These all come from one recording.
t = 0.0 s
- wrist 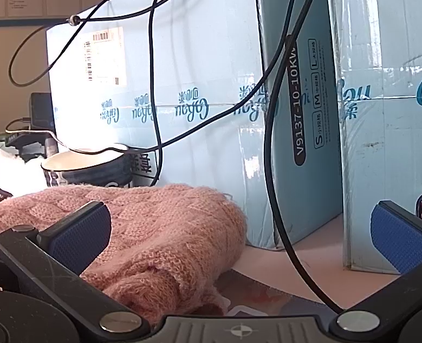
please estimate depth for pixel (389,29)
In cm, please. 24.0 cm
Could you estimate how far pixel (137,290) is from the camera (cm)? 18.9 cm
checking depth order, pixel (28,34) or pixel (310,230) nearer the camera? pixel (310,230)
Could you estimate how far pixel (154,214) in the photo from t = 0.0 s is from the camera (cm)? 26.2 cm
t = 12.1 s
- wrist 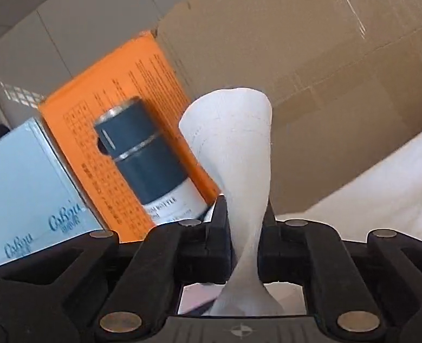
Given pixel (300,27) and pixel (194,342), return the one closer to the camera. pixel (194,342)
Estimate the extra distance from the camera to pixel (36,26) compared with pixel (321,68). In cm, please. 353.2 cm
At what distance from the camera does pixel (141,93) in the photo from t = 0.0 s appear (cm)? 45.9 cm
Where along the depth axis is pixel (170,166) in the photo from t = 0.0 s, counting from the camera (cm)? 44.6 cm
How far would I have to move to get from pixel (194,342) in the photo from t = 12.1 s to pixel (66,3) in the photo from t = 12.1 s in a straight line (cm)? 442.0 cm
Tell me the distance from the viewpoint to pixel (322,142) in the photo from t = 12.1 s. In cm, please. 39.0 cm
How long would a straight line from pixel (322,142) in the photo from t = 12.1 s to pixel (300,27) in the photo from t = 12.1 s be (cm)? 11.5 cm
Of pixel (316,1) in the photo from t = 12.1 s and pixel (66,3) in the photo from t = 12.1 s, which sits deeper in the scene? pixel (66,3) in the photo from t = 12.1 s
